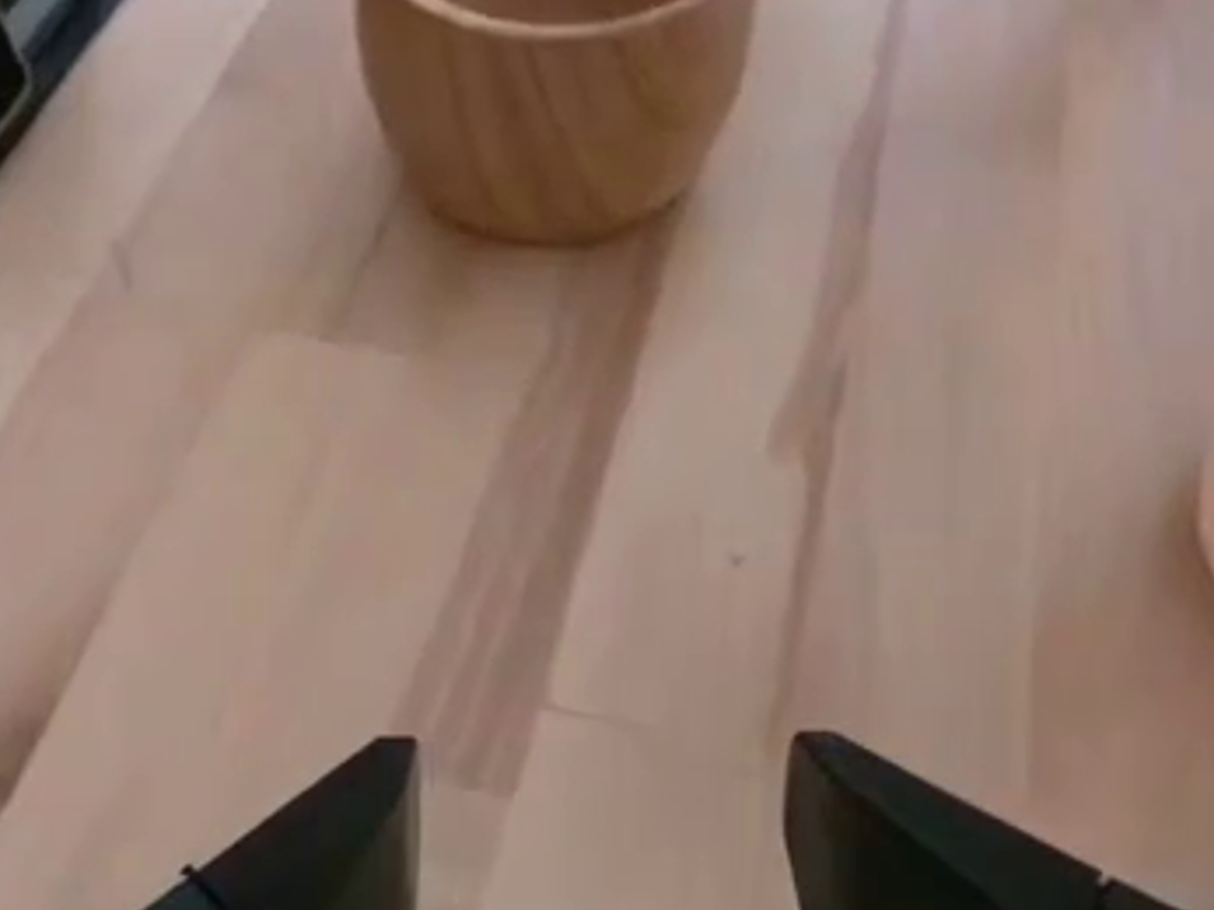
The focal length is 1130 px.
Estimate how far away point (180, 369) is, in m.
0.271
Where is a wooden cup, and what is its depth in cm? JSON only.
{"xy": [551, 57], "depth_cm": 23.4}
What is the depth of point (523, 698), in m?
0.226
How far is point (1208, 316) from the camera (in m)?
0.273
